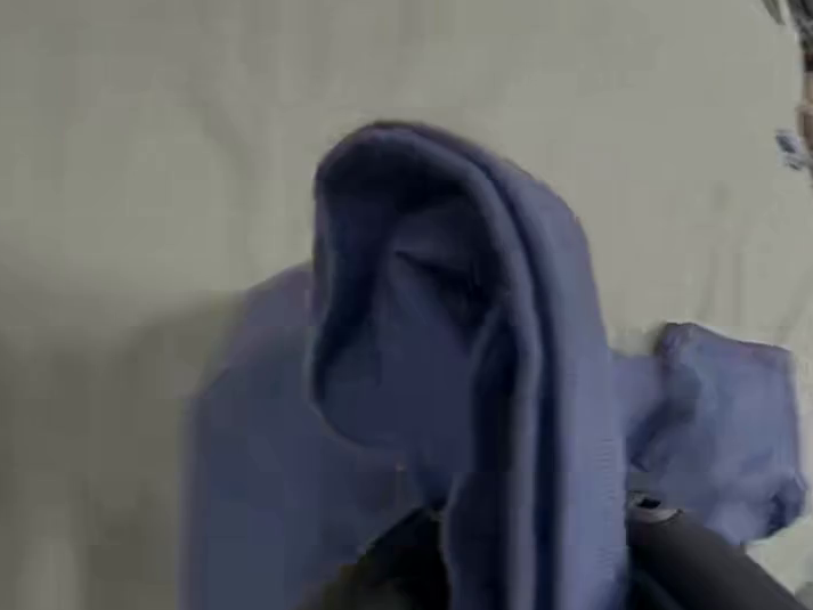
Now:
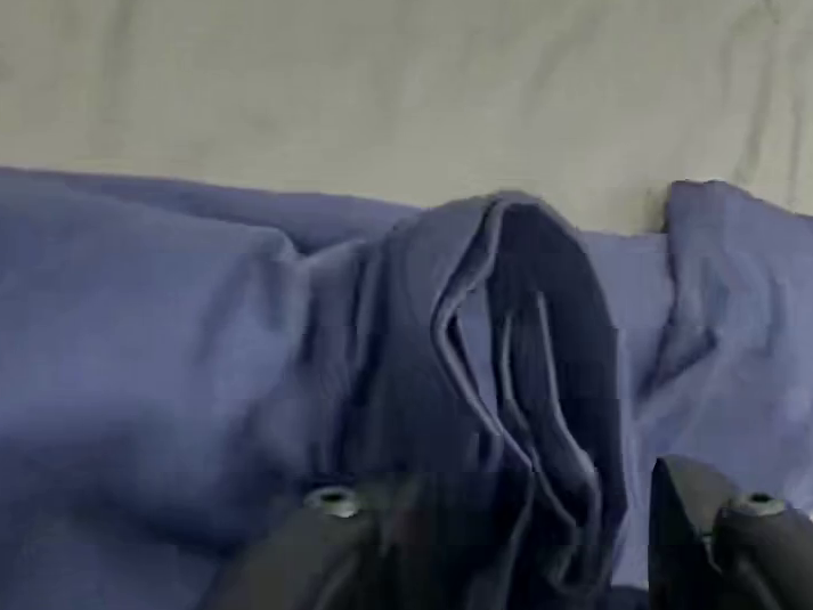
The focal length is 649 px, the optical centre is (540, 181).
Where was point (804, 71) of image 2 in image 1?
[743, 238]
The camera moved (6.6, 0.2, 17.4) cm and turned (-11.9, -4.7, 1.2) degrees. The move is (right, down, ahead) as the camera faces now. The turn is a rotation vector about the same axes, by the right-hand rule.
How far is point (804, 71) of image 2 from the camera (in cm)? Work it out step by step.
Match in image 1: (743, 238)
Lens distortion: too large to triangulate
Depth ≈ 44.1 cm
